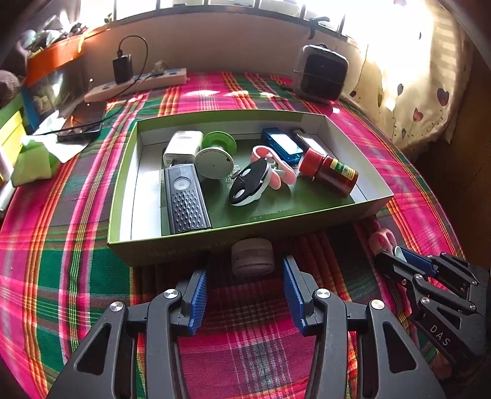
Input: Does the white round disc stretch wider than 2 centimetres?
[A] No
[B] Yes
Output: B
Input: which one is more distant the white round disc or the black remote
[A] the black remote
[B] the white round disc
Output: B
Input: Depth check: which is nearer the camera, the red bottle or the blue case?
[A] the blue case
[B] the red bottle
Output: B
